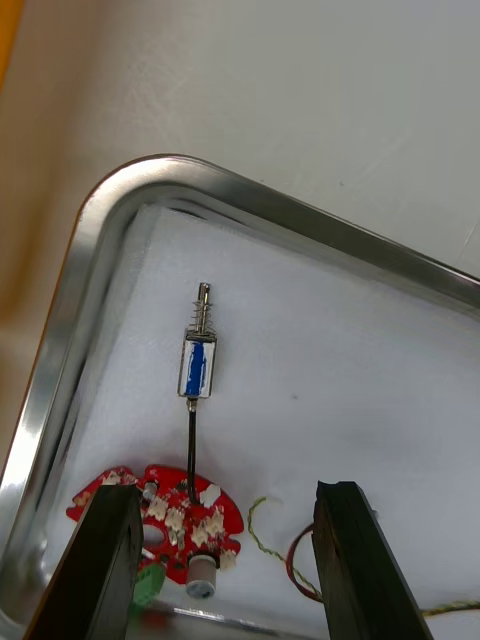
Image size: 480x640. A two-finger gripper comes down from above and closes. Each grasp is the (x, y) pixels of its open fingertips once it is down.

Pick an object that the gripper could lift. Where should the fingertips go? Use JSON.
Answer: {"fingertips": [[157, 356], [234, 364]]}

